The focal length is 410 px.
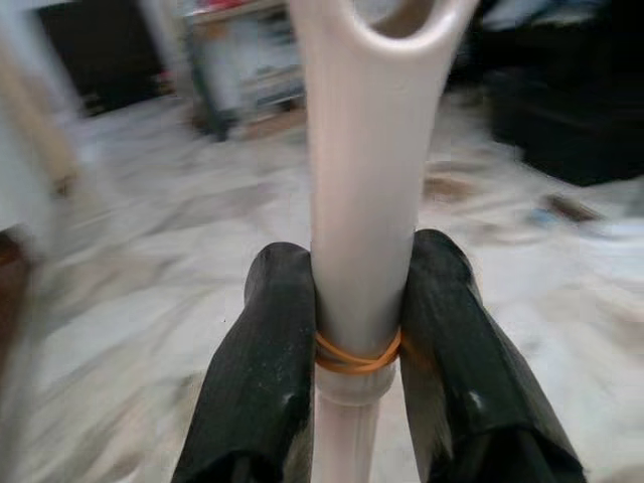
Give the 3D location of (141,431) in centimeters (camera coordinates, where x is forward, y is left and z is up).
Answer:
(100.1, 45.2, -46.7)

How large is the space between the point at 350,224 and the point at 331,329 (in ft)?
0.083

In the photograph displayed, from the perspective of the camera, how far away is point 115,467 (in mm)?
942

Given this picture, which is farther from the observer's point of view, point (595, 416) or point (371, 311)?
point (595, 416)

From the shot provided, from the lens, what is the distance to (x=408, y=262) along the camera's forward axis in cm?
8.2

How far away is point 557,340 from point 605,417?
17.8 centimetres

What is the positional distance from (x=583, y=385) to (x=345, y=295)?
102.0 cm

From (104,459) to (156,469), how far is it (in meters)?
0.147

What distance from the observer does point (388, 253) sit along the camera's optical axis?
76 mm

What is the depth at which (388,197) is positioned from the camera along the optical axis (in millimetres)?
69

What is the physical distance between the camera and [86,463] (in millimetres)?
964

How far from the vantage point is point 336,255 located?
7.6 centimetres

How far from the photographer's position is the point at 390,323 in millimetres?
86

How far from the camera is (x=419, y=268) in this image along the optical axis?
0.085 meters

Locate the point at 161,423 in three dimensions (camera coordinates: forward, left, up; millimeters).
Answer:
(1007, 405, -450)

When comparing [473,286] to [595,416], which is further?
[595,416]

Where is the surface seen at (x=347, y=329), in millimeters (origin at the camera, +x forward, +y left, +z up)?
(84, -4, -18)

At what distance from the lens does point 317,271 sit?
0.081 meters

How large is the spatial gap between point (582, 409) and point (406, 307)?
0.990m
